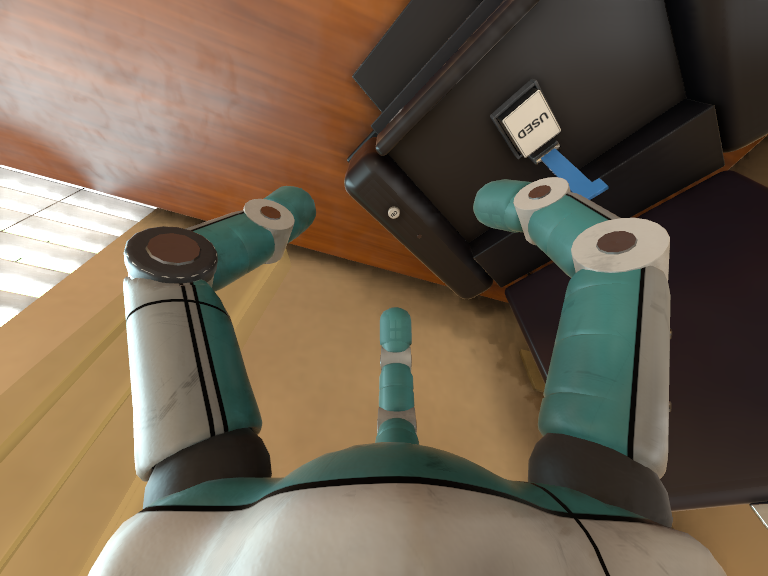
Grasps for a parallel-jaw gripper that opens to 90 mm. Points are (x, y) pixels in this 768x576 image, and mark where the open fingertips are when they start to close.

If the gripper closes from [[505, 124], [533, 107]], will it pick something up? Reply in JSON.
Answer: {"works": false, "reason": "too_narrow"}

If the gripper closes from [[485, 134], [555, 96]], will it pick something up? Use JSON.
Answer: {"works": true}

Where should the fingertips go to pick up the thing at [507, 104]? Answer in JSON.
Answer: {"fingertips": [[494, 145], [552, 98]]}

